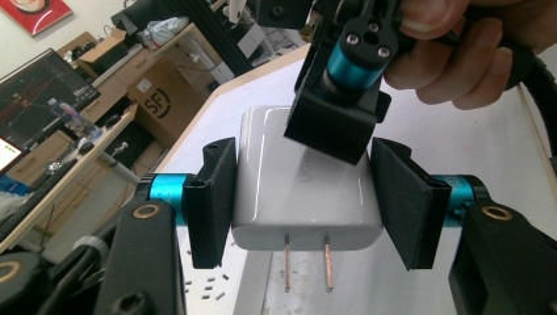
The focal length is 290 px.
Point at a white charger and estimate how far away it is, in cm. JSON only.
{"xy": [306, 200], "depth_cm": 8.5}
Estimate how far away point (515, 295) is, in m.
0.05
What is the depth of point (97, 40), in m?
2.90
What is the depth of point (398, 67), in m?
0.14
